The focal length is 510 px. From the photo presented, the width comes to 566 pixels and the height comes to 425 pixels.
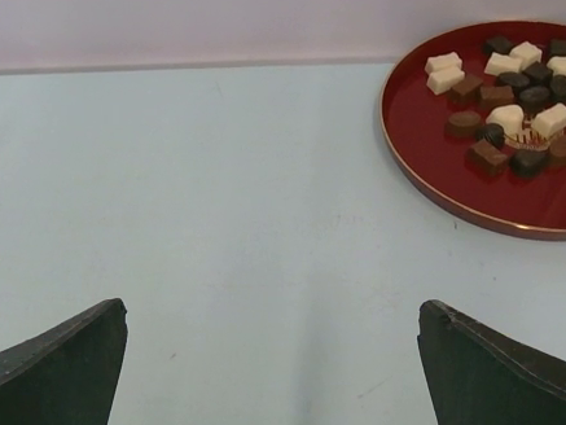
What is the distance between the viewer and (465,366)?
4.40 inches

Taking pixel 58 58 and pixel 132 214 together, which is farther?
pixel 58 58

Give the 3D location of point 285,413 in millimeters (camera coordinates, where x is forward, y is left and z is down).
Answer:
(368, -2, 151)

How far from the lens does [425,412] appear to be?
0.360 m

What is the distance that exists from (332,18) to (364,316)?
14.19 inches

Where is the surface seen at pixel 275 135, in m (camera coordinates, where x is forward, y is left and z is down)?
(0.552, 0.009, -0.082)

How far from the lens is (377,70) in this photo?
0.605m

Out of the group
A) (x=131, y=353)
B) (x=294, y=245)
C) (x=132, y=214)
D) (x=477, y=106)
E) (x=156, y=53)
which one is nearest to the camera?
(x=131, y=353)

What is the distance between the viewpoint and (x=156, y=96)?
0.611 metres

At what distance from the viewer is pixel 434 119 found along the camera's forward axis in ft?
1.780

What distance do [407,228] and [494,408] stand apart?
37.4 centimetres

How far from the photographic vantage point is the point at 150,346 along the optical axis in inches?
16.19

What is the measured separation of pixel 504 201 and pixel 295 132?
0.220 meters

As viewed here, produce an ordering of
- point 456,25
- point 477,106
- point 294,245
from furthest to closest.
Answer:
1. point 456,25
2. point 477,106
3. point 294,245

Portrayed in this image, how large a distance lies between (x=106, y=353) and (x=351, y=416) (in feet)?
0.907

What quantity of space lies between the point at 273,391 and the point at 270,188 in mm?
205

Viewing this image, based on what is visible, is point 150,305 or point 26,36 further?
point 26,36

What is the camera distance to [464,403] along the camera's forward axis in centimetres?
11.2

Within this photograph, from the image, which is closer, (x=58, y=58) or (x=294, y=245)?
(x=294, y=245)

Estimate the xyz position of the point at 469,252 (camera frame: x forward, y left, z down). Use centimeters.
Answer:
(44.2, -16.3, 3.5)

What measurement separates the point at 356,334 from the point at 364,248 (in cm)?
8.5

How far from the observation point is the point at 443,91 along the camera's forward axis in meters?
0.566

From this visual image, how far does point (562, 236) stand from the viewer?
428mm
